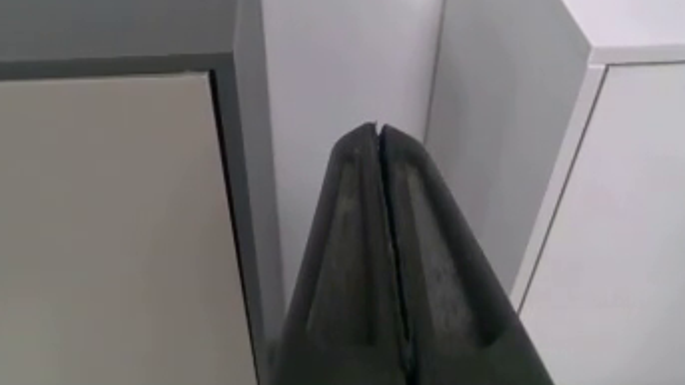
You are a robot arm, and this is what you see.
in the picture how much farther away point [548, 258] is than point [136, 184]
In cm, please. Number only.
7.2
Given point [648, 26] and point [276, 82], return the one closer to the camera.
point [648, 26]
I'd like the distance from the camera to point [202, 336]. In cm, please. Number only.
45.5
